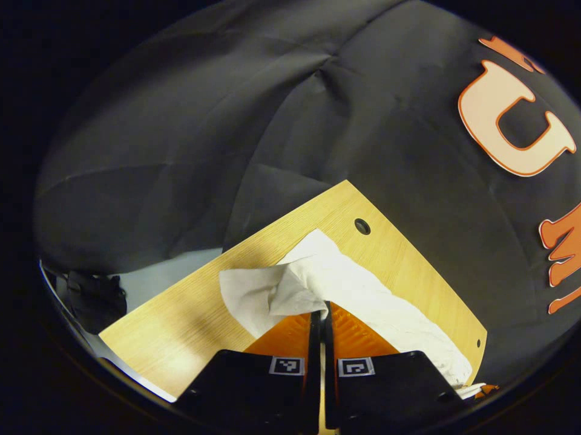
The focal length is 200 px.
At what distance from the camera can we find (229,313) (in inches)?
9.66

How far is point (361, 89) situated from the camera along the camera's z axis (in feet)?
1.243

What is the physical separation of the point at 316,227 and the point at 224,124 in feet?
1.248

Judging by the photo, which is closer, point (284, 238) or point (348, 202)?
point (284, 238)

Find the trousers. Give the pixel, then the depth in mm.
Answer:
(359,290), 358 mm

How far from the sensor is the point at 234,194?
702mm

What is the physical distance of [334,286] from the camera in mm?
347

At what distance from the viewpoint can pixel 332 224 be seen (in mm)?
495

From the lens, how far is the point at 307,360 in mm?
65

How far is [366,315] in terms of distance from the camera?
324mm

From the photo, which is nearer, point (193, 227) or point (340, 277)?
point (340, 277)

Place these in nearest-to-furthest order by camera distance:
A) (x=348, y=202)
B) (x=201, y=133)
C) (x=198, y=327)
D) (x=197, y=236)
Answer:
1. (x=198, y=327)
2. (x=201, y=133)
3. (x=348, y=202)
4. (x=197, y=236)

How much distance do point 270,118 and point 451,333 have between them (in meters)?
0.990

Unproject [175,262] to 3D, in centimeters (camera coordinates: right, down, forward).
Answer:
(-61.0, 25.4, 85.5)

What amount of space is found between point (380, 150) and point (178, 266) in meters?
1.049

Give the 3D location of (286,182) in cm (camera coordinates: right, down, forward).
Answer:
(-1.6, -13.8, 65.7)

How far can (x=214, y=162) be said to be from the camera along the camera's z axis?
520mm

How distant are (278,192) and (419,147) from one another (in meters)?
0.483
